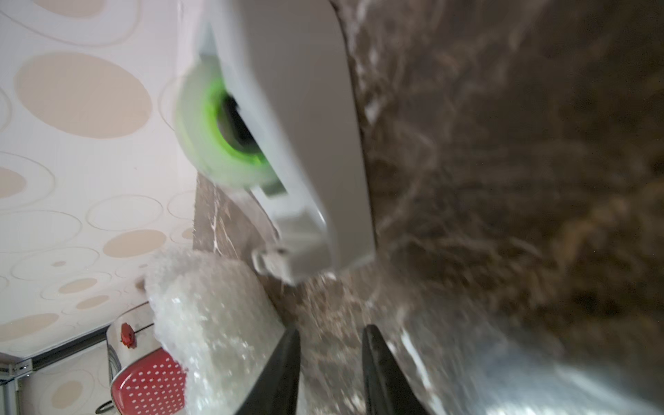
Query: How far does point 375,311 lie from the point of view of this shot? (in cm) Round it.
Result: 12
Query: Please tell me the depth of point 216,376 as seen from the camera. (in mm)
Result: 158
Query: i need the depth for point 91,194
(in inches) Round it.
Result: 14
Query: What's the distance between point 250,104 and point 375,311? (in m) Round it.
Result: 0.11
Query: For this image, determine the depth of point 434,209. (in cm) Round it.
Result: 9
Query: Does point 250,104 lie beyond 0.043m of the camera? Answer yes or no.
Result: yes
